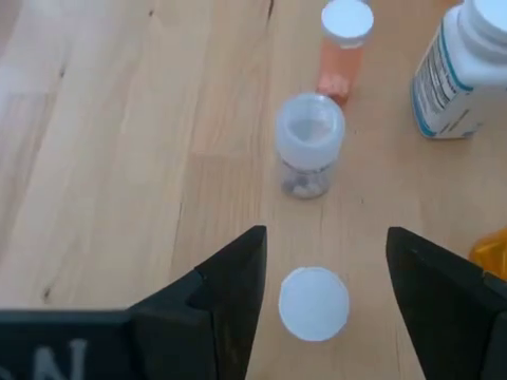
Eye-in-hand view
1. Looking from the camera, should the label 'the white bottle at <474, 68> is on the right of the small bottle at <348, 24>' be rejected?
[A] no
[B] yes
[A] no
2. If the white bottle at <474, 68> were nudged slightly to the right from the camera's view, would the white bottle at <474, 68> and the small bottle at <348, 24> end up closer together or further apart?
[A] further apart
[B] closer together
[A] further apart
